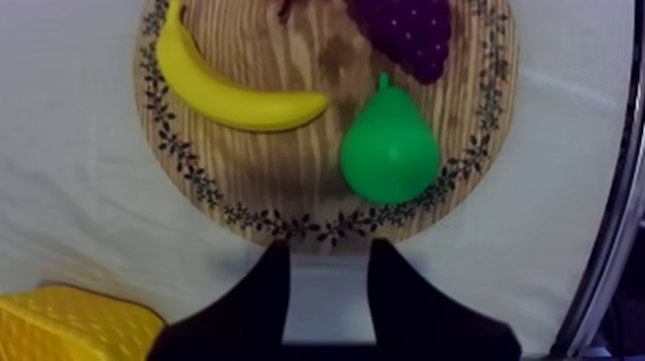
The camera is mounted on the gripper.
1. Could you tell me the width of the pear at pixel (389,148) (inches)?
The pear at pixel (389,148): about 2.8 in.
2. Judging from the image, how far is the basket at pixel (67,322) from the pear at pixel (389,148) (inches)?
Estimated: 12.8 in.
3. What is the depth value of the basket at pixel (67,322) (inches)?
Its depth is about 10.6 in.
